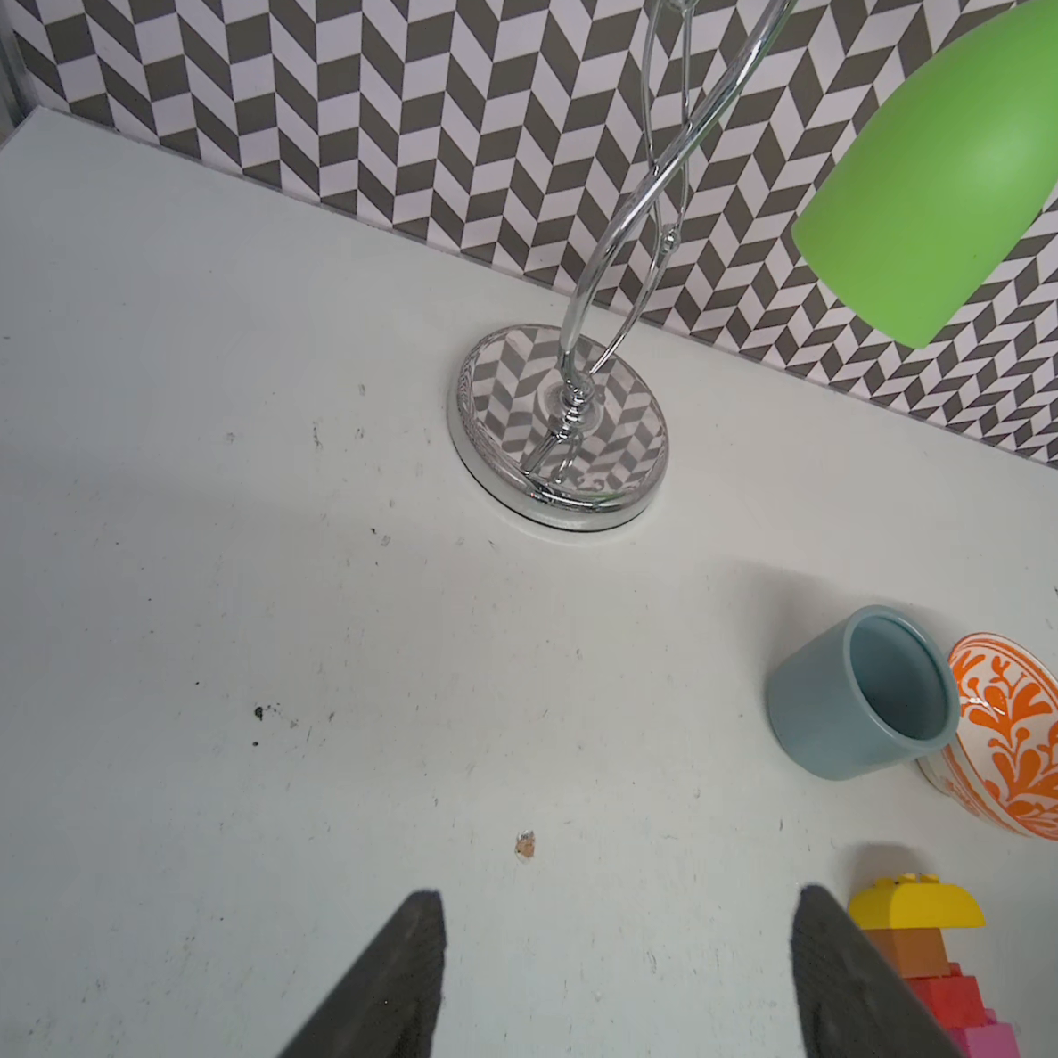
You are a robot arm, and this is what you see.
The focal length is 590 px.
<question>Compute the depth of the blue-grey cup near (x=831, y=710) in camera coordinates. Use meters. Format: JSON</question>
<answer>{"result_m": 0.315}</answer>
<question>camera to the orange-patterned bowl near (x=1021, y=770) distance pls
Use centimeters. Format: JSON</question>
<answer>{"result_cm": 38.5}</answer>
